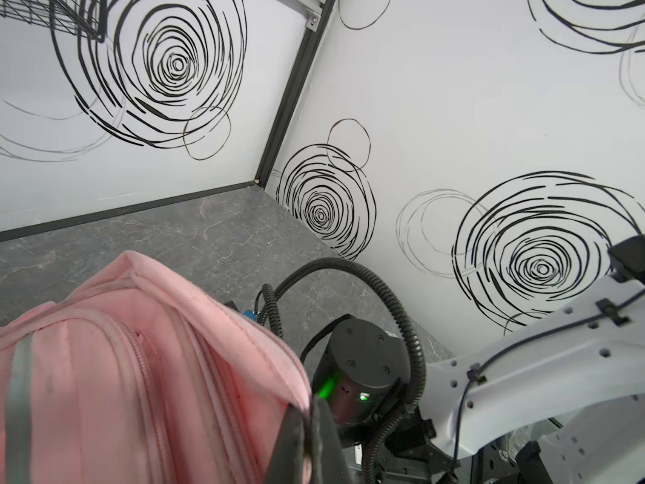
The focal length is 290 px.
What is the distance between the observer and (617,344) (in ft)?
0.630

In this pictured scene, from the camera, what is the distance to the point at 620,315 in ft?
0.658

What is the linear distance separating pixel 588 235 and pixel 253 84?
2.355 feet

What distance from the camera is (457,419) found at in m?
0.231

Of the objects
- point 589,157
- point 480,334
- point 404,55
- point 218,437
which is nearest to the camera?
point 218,437

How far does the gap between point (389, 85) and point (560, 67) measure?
0.947 ft

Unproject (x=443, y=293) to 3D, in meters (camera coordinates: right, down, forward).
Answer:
(0.287, 0.116, 0.695)

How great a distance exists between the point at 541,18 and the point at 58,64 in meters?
0.732

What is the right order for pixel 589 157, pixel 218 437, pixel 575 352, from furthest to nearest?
pixel 589 157, pixel 575 352, pixel 218 437

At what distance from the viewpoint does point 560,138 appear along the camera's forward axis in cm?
52.6

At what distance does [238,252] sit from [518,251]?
1.862ft

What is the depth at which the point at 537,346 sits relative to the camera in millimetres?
222

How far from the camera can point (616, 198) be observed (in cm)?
51.1

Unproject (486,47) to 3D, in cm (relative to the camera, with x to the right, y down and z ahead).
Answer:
(29.6, -33.0, 54.3)

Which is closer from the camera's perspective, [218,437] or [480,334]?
[218,437]

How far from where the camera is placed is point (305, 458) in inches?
2.84

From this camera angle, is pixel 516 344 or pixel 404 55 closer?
pixel 516 344

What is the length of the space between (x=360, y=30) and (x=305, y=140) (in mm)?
256

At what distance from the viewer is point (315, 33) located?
2.181 ft

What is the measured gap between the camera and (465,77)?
1.864ft

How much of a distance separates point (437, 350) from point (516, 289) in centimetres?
20.4

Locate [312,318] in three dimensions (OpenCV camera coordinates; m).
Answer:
(-0.020, 0.137, 0.535)

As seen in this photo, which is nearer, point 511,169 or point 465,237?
point 511,169
